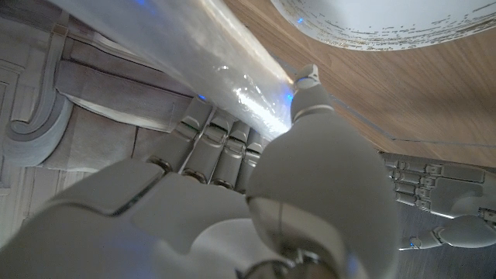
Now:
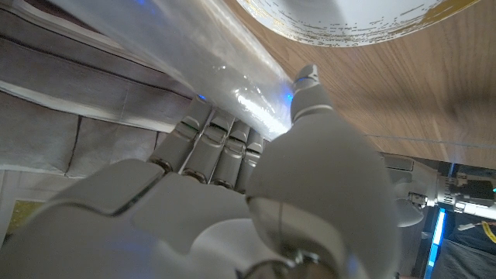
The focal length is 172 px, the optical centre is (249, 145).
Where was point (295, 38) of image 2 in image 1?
[341, 45]
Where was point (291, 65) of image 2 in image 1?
[333, 71]
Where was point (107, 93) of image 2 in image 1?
[160, 105]
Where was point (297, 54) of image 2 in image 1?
[341, 60]
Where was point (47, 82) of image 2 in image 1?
[117, 98]
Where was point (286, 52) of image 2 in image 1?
[328, 58]
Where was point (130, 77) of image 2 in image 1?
[178, 90]
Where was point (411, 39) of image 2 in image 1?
[487, 34]
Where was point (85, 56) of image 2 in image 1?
[144, 75]
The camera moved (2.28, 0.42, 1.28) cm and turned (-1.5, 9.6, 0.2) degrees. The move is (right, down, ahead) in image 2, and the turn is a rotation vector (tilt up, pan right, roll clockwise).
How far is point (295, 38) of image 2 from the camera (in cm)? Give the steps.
Match in image 1: (341, 45)
Lens distortion: small, but non-square pixels can throw off triangulation
Estimated depth ≈ 25.4 cm
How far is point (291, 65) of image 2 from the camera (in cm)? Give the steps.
Match in image 1: (333, 71)
Lens distortion: small, but non-square pixels can throw off triangulation
Estimated depth ≈ 35.3 cm
